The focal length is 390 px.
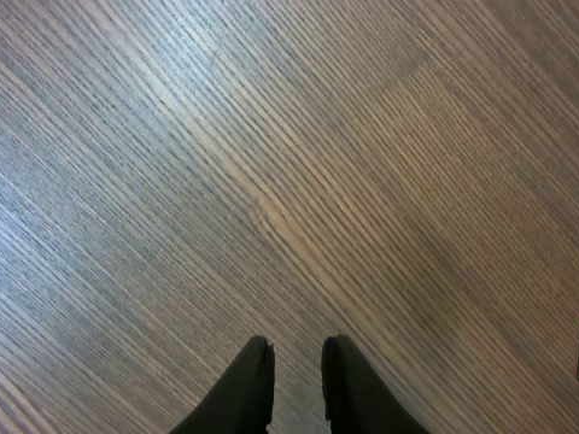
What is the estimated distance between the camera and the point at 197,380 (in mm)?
169

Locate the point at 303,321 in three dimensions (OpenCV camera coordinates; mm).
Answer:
(6, 45, 169)

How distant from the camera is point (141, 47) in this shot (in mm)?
159

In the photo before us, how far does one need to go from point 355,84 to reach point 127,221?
11.0 centimetres

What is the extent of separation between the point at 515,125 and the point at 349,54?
0.258 feet

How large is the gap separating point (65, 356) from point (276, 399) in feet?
0.30

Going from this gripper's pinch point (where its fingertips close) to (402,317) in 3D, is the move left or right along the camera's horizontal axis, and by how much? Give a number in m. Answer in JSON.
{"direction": "right", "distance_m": 0.047}

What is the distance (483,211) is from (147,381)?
0.16 meters

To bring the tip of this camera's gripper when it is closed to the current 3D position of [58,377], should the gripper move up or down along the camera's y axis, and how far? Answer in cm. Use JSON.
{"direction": "down", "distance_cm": 3.4}

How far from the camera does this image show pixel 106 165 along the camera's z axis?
0.532 feet

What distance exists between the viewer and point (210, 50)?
0.526ft

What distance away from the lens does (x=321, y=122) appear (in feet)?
0.54

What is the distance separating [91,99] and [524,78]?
0.18 m

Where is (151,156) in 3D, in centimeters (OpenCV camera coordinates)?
(-5.6, -2.5, 16.2)

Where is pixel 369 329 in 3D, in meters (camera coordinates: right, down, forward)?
(0.035, 0.049, 0.170)

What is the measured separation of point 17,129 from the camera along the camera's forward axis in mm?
160

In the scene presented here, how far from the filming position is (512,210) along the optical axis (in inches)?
6.62

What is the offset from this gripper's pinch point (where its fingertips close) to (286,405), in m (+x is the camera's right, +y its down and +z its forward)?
(-0.004, 0.049, 0.076)

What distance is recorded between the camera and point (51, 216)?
16.3 cm

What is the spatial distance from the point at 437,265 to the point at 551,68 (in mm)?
99

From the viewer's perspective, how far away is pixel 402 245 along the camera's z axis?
168mm

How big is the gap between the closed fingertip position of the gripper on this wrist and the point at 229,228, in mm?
81
